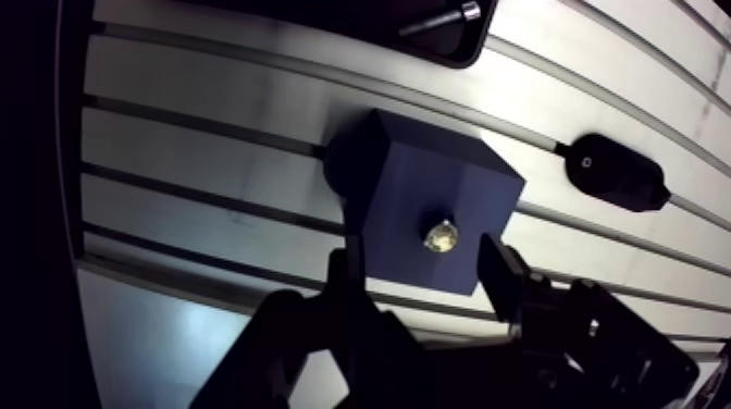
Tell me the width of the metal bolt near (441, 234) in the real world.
roughly 1.6 centimeters
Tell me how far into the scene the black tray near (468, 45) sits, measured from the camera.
roughly 22.1 centimeters
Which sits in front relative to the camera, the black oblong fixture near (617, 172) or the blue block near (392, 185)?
the blue block
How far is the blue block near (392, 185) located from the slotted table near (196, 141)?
roughly 13.6 centimeters
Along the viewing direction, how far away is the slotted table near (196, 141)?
roughly 25.5 centimeters
